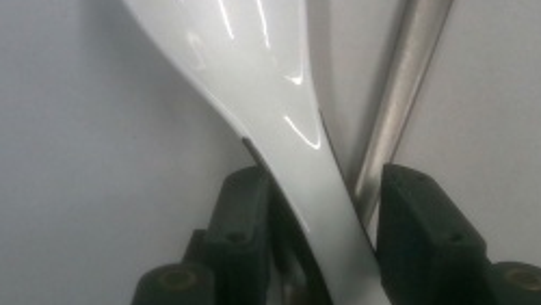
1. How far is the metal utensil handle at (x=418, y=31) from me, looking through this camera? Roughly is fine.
12 cm
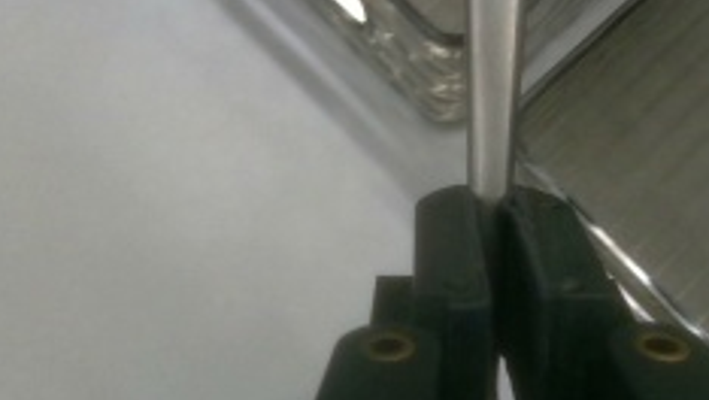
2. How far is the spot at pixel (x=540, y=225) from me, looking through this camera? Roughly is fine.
8 cm
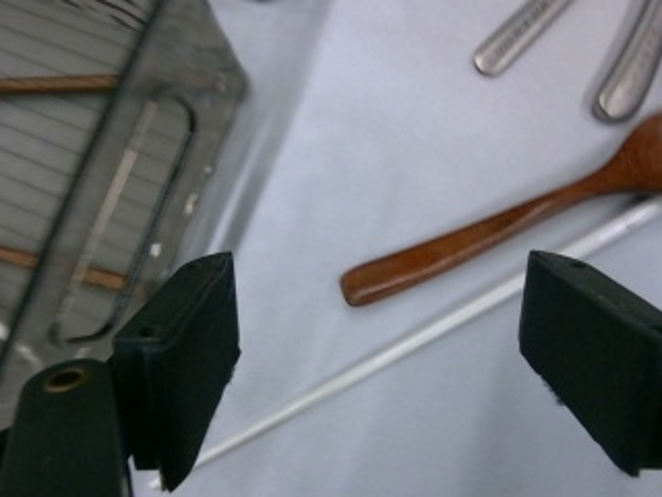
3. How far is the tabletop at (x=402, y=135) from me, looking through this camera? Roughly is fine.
19 cm
